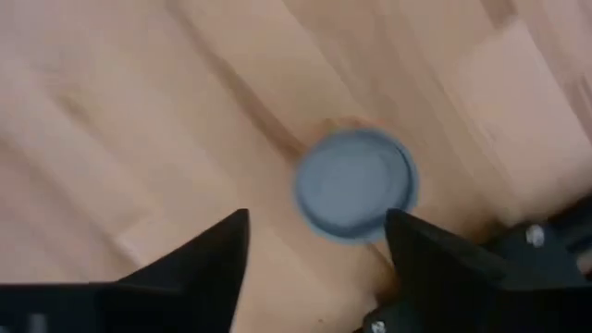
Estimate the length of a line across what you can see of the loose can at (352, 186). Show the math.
Real size ≈ 6.4 cm
Edge pixels: (311, 227), (398, 142)
Size in the image = √((398 - 311)² + (227 - 142)²) = 122 px
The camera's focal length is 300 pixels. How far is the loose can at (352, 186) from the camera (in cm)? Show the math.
Distance from the camera = focal length × real size / size in the image = 300 × 6.4 / 122 = 15.7 cm
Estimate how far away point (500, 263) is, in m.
0.07
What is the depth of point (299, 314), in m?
0.23
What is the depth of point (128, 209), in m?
0.20
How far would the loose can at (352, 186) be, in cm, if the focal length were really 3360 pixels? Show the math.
Distance from the camera = focal length × real size / size in the image = 3360 × 6.4 / 122 = 176.3 cm
